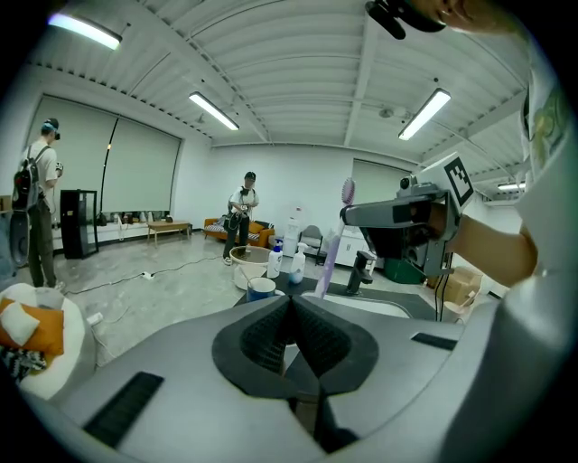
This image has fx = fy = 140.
How far from the camera would you say pixel x=163, y=219 is?
A. 286 cm B. 476 cm C. 791 cm
=> A
Which is the closer of the two, pixel x=394, y=182 or pixel x=399, y=157?
A. pixel x=394, y=182 B. pixel x=399, y=157
=> B
Pick the farther one: pixel x=257, y=214 or pixel x=178, y=265.
A. pixel x=178, y=265 B. pixel x=257, y=214
=> B
